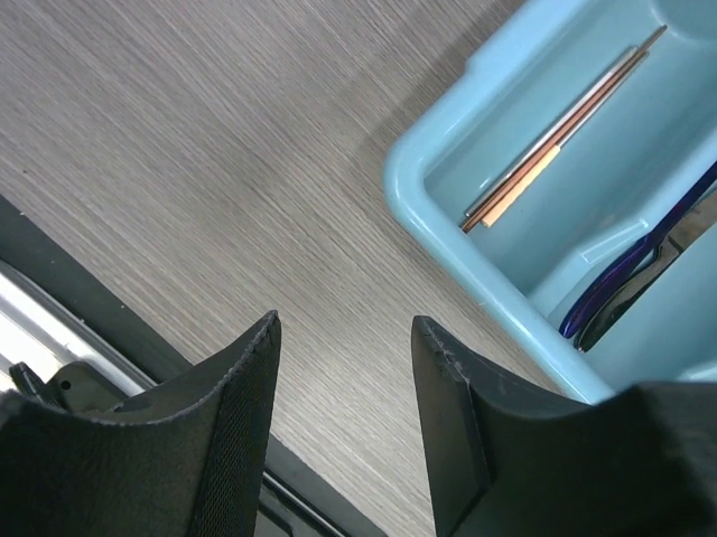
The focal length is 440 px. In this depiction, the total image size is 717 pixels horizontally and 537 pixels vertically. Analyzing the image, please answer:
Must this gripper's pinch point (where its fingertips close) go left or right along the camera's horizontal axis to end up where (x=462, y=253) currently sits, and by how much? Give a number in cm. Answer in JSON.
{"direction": "right", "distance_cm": 5.6}

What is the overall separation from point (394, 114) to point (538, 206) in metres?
0.124

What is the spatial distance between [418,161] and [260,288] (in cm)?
14.6

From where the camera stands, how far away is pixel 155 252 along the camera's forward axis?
0.295 metres

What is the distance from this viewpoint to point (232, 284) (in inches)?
11.93

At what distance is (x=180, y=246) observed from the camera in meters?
0.297

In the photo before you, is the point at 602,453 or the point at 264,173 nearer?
the point at 602,453

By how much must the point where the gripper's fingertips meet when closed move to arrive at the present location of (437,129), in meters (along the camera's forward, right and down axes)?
(0.073, 0.043, -0.090)

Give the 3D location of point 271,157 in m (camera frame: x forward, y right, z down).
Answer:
(0.301, -0.060, -0.078)

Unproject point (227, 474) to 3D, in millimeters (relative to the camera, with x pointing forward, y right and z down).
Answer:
(84, -25, 39)

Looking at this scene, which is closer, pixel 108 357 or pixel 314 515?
pixel 108 357

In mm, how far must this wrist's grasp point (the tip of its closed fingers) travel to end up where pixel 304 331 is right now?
168

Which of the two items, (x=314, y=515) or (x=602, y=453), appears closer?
(x=602, y=453)

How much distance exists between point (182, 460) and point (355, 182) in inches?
10.38

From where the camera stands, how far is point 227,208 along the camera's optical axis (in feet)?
0.981

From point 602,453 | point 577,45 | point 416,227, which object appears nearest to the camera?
point 602,453

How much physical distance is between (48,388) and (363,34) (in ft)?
1.043

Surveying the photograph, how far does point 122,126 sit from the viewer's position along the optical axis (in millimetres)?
287

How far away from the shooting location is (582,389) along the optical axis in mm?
240

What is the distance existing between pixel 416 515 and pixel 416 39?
35.0cm

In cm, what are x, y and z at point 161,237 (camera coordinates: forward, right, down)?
(29.5, -13.3, -2.2)

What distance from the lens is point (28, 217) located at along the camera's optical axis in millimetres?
284

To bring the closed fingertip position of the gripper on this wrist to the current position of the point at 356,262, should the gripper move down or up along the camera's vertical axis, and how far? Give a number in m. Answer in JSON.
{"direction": "up", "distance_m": 0.024}

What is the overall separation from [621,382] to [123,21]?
43.2 centimetres

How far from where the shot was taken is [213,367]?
0.099 m

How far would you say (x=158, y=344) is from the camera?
30.3cm

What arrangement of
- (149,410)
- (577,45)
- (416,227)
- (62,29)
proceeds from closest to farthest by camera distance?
1. (149,410)
2. (416,227)
3. (62,29)
4. (577,45)
